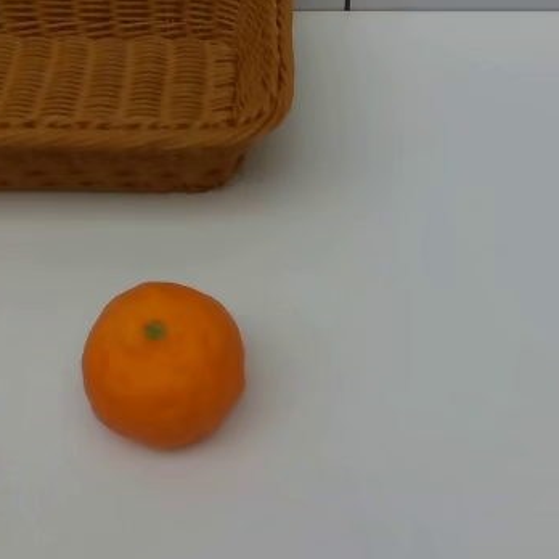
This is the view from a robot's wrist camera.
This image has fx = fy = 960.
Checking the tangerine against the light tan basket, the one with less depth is the tangerine.
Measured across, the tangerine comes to 71 millimetres.
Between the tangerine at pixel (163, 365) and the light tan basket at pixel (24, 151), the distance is 169 millimetres.
